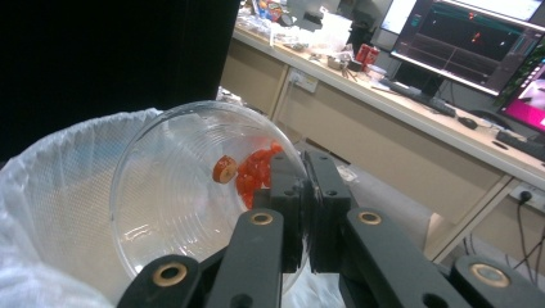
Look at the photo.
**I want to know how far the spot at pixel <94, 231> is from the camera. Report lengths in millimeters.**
268 mm

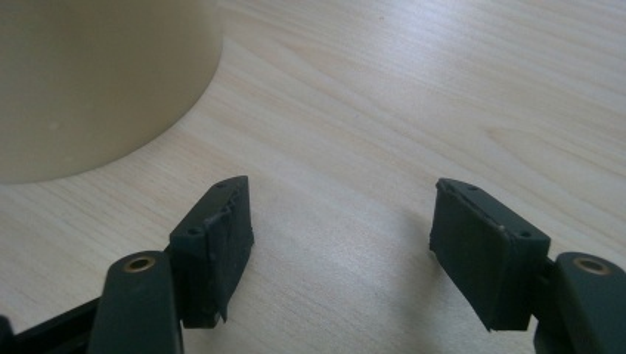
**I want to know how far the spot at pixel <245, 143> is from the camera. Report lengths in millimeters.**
125 mm

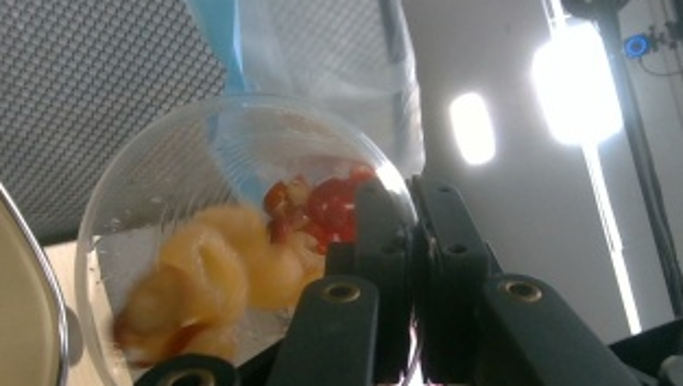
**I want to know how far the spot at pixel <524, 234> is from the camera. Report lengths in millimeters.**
3162 mm

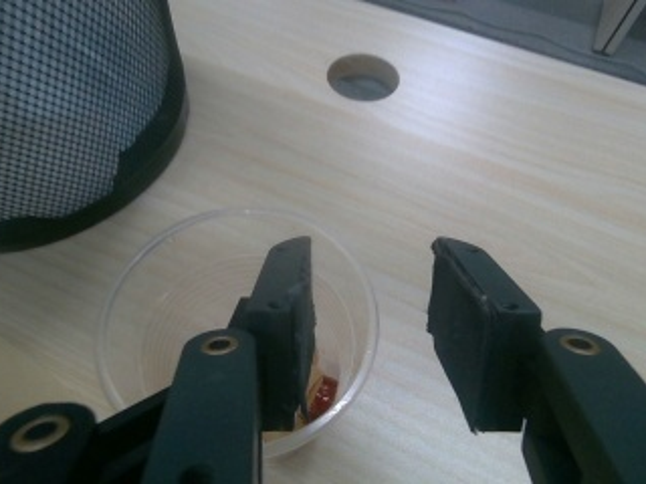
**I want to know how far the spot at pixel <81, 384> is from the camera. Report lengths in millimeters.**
194 mm

